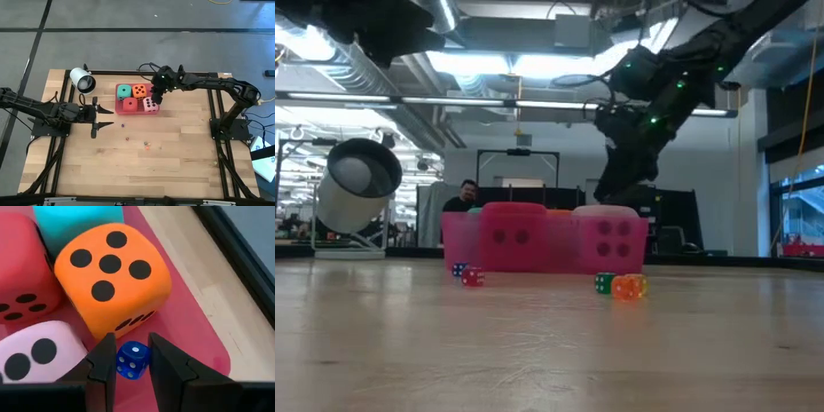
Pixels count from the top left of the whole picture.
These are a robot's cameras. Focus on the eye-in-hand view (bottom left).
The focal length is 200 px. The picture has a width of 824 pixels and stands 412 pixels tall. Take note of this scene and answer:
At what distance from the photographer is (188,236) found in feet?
0.88

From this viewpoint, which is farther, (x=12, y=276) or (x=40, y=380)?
(x=12, y=276)

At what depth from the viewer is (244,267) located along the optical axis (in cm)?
24.7

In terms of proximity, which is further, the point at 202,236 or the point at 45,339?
the point at 202,236

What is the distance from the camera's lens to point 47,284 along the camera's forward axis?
163 millimetres

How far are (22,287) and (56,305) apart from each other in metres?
0.06

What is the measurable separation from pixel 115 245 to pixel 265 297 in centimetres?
18.1

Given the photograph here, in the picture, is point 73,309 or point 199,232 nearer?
point 73,309

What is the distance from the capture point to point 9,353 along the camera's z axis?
12.3cm

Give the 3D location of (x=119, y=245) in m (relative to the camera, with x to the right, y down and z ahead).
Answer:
(-0.015, -0.052, 0.160)

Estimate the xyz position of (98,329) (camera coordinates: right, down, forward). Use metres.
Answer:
(-0.030, 0.016, 0.151)

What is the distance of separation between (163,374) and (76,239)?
0.13 meters

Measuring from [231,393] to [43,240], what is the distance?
0.618ft

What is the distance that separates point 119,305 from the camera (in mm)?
146

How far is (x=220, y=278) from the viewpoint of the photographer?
0.25 meters

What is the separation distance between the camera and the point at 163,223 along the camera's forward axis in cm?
27.2

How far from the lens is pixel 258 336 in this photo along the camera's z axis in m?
0.23
